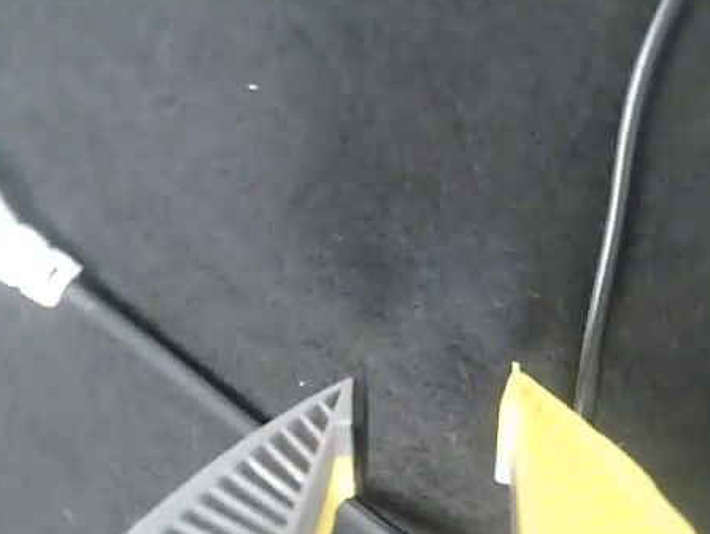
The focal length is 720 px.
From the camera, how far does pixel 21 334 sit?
20.0 centimetres

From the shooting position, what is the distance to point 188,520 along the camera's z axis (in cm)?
9.5

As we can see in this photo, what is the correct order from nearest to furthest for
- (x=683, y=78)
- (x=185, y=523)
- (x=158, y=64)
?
(x=185, y=523)
(x=683, y=78)
(x=158, y=64)

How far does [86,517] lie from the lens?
20.8 centimetres

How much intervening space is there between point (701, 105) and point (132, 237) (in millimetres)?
136

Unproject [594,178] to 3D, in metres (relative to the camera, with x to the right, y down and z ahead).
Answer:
(0.053, -0.019, 0.155)

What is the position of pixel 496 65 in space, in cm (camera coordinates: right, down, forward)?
(3.1, -4.3, 15.5)

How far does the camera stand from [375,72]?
0.530ft

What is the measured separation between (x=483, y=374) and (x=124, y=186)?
0.099m

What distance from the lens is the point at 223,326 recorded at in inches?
7.26

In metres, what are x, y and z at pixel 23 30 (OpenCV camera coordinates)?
(-0.079, -0.056, 0.181)

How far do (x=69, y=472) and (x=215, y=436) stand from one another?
0.047 metres

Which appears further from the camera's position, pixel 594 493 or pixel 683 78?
pixel 683 78

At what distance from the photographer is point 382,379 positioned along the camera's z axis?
17.7 centimetres

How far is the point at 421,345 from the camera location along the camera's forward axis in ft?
0.566

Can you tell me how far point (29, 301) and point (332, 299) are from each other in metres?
0.082

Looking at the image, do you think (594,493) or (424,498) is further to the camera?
(424,498)

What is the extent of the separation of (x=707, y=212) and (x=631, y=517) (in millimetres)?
82

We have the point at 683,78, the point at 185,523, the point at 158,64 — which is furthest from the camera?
the point at 158,64

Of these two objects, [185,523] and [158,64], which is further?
[158,64]

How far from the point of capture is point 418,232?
0.167m

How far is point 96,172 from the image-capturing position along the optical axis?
0.604ft

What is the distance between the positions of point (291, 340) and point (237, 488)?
8.0 centimetres
